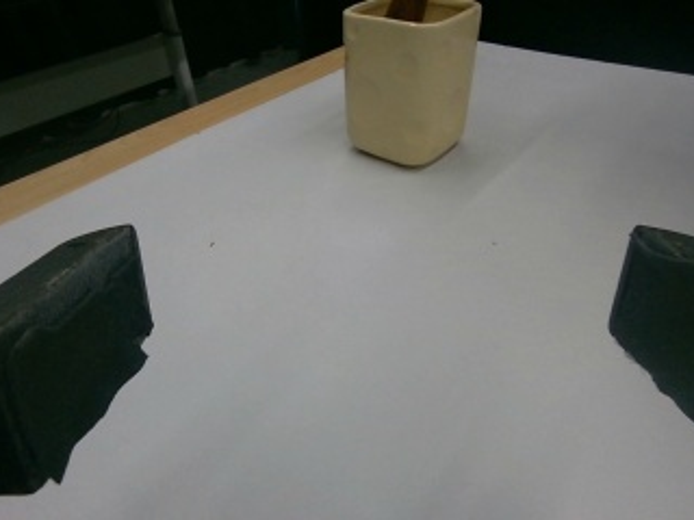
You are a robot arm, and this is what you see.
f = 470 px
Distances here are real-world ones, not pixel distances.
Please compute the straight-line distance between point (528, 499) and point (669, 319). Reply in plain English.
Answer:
distance from point (528, 499) to point (669, 319) is roughly 146 mm
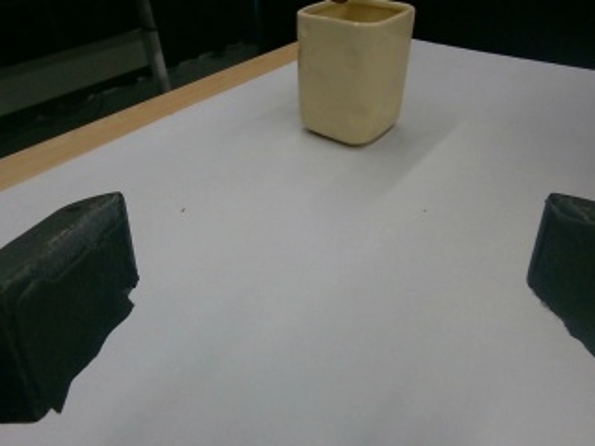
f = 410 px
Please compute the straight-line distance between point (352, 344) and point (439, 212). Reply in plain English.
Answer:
distance from point (352, 344) to point (439, 212) is roughly 137 mm
